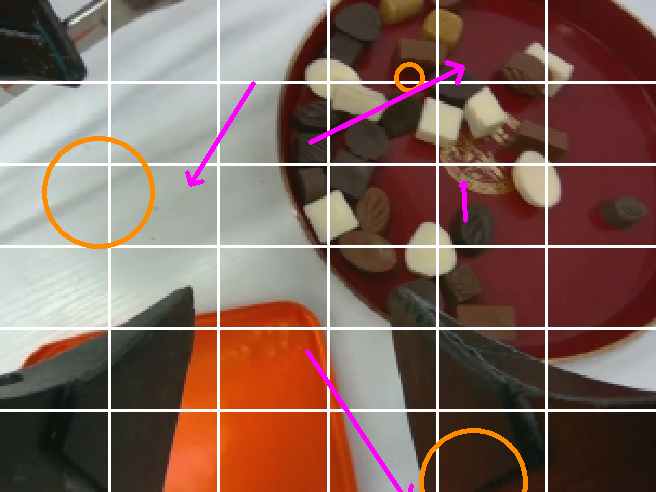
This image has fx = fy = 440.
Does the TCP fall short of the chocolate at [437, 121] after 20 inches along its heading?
No.

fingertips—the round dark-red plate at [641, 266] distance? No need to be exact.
Approximately 11 inches.

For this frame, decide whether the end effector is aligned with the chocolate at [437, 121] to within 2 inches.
No.

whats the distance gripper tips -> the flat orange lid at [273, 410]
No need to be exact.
Approximately 6 inches.

